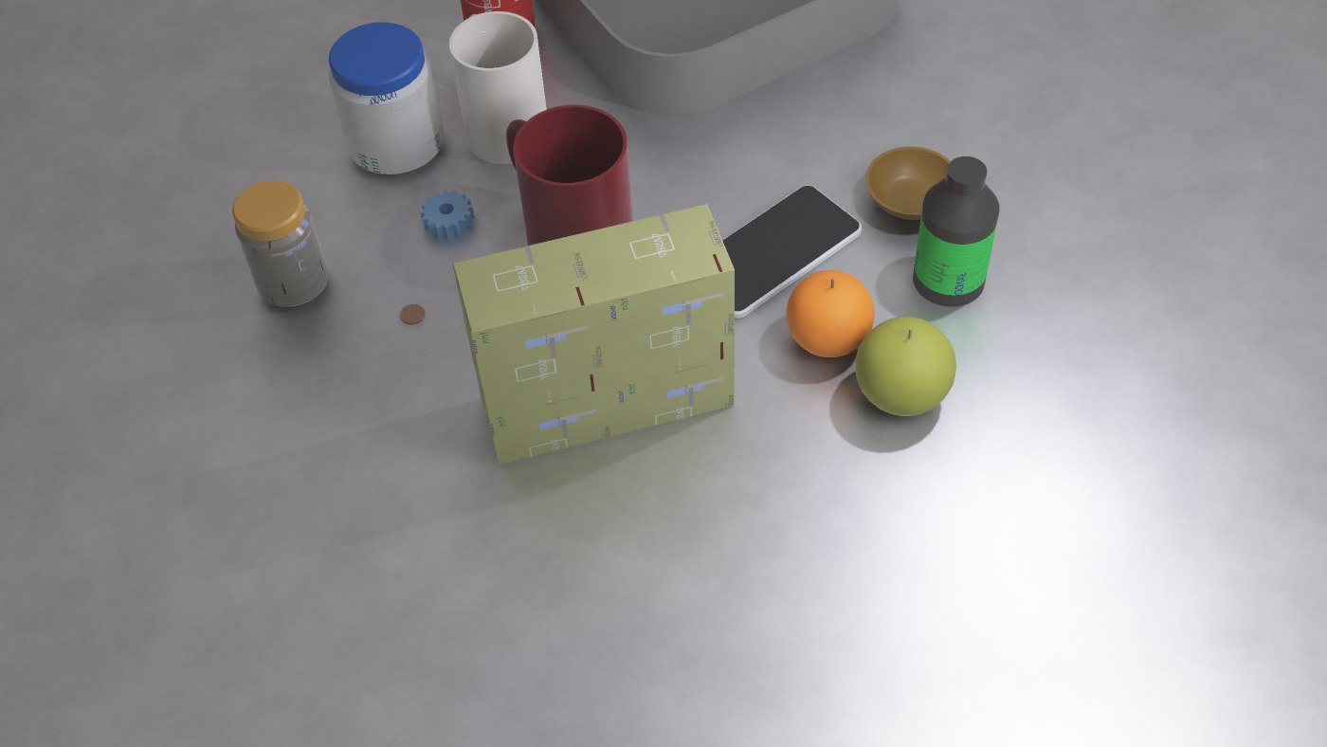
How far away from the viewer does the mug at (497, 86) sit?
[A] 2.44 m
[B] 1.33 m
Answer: [B]
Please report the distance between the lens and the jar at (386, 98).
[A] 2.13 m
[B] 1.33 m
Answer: [B]
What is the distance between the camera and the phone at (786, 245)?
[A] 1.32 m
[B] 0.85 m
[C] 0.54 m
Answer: [A]
